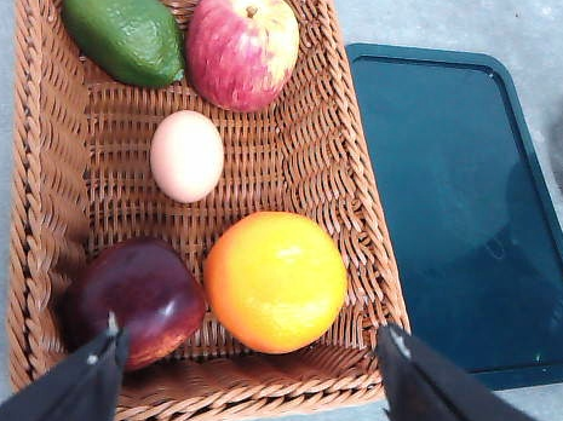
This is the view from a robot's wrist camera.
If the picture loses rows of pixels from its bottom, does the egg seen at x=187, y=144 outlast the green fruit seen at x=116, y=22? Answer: no
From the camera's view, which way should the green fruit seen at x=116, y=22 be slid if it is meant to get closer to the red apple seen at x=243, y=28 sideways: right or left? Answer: right
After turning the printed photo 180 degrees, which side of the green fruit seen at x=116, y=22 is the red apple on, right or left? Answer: left
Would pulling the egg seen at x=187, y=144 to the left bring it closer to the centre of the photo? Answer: no
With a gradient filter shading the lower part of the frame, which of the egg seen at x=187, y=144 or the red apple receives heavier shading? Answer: the egg
